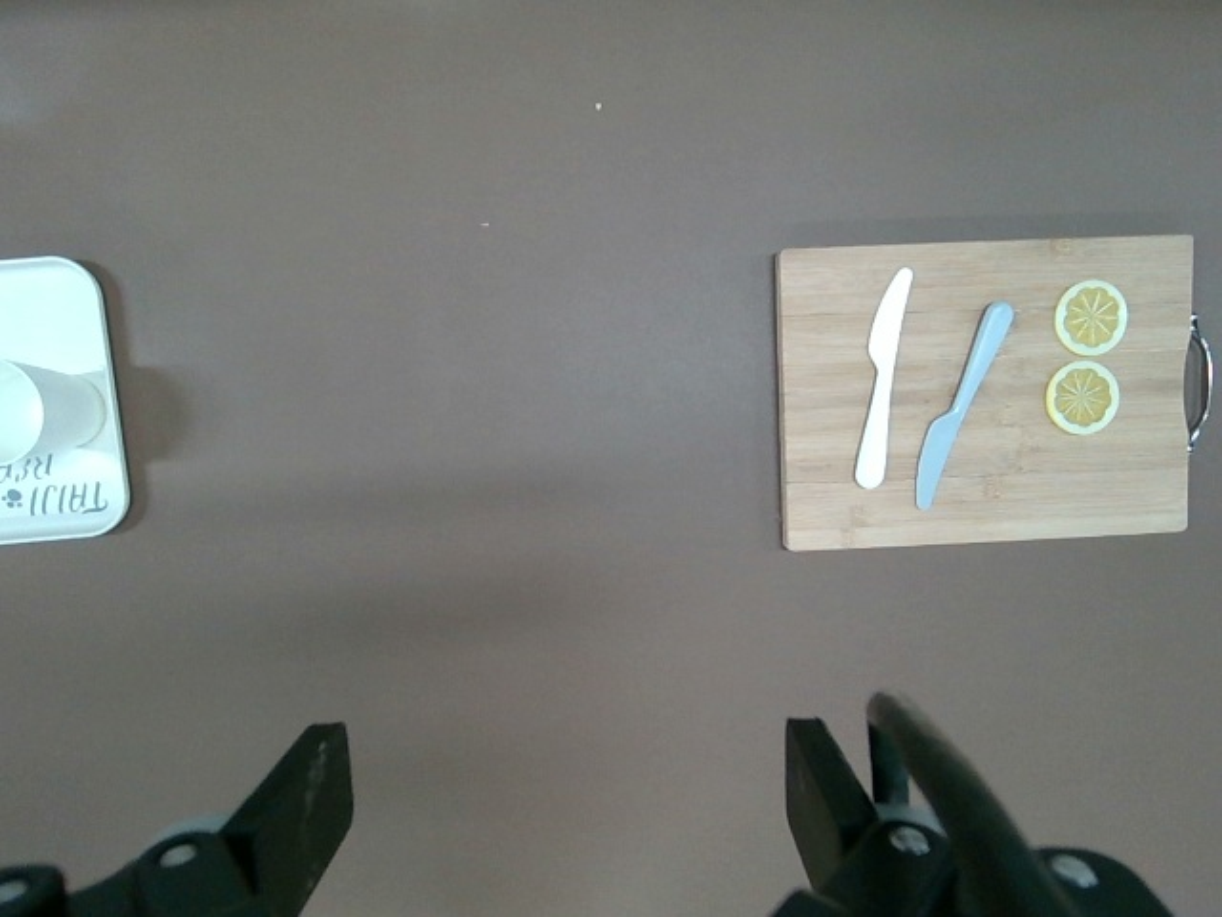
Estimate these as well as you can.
Could you tell me whether the wooden cutting board would fit into a gap 600 mm wide?
Yep
Can you tell how far the wooden cutting board is from the camera, in millimeters? Just the number.
591
Could you estimate how far the white cup is from the camera, in millimeters? Just the number.
520
